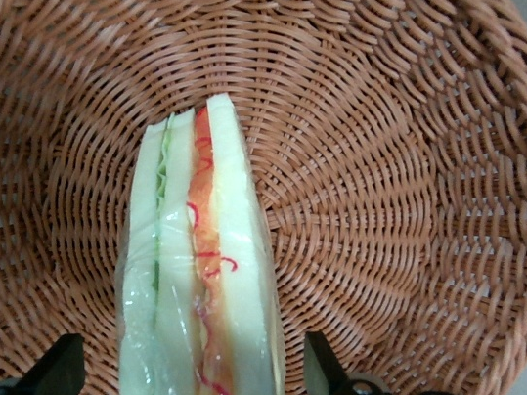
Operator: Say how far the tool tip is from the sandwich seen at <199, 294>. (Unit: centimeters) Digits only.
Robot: 4.6
